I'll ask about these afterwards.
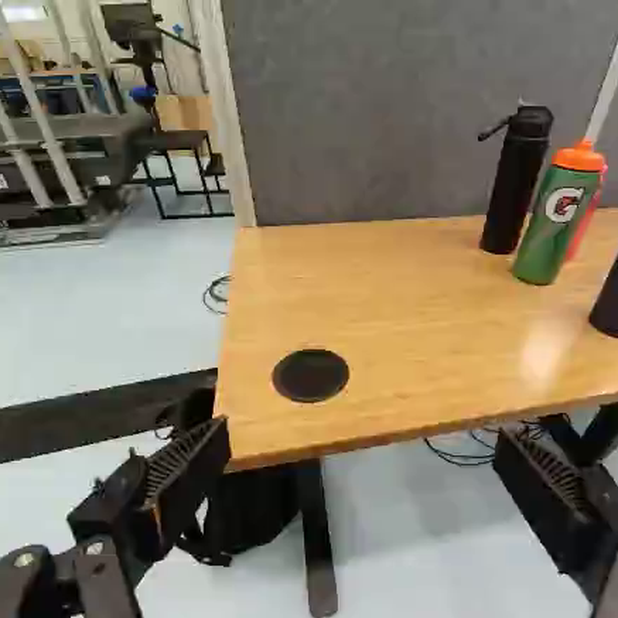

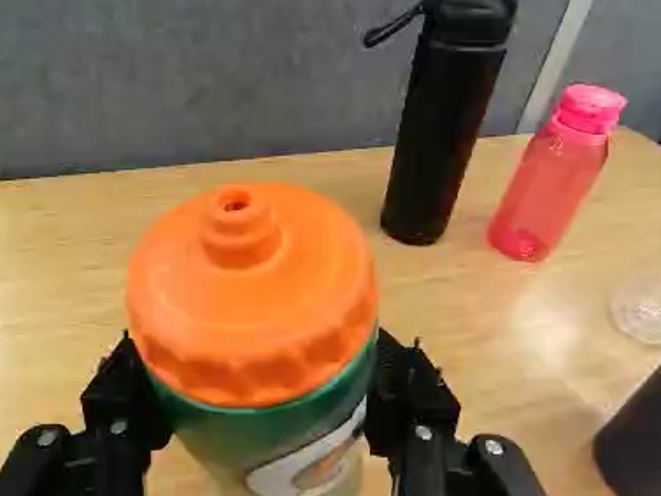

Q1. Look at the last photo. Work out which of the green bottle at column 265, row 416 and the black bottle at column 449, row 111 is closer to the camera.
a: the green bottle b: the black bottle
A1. a: the green bottle

